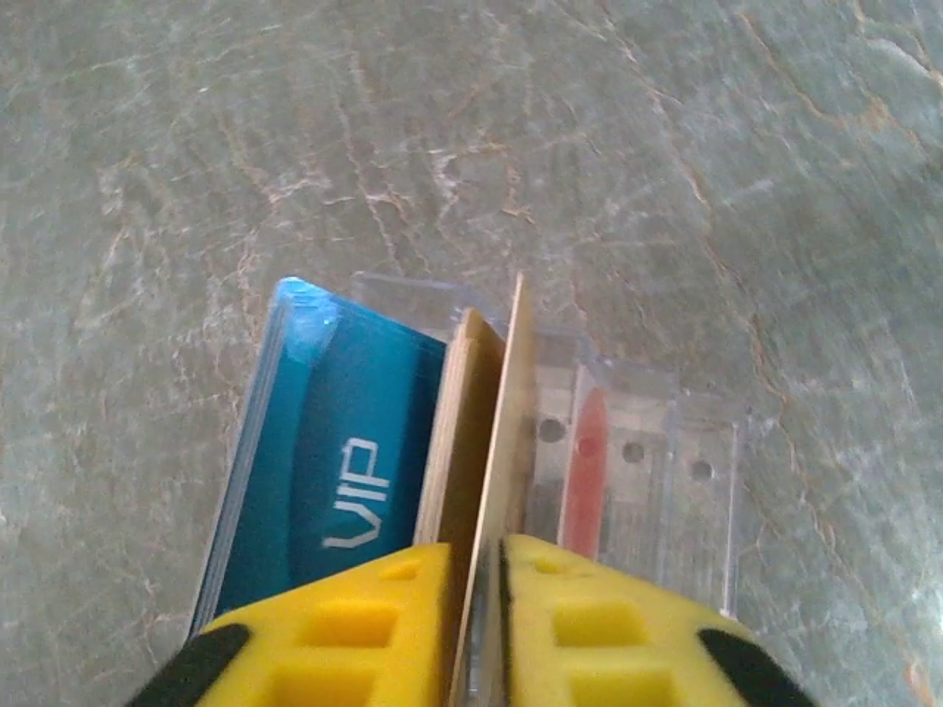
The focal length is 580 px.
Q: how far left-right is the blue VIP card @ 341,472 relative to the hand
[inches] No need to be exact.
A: It comes to 1 inch left.
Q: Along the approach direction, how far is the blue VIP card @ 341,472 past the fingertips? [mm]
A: 19 millimetres in the pointing direction.
